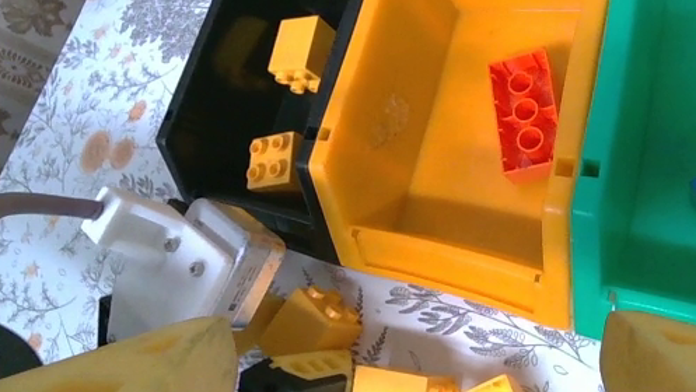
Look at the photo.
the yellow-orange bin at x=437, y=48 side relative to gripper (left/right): Right
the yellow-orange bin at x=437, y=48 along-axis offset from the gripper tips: 24.5 centimeters
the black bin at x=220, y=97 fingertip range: 28.4 centimeters
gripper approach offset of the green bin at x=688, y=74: 18.0 centimeters
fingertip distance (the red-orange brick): 20.1 centimeters
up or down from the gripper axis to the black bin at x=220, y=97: Down
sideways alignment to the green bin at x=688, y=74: Right by 13.4 centimeters
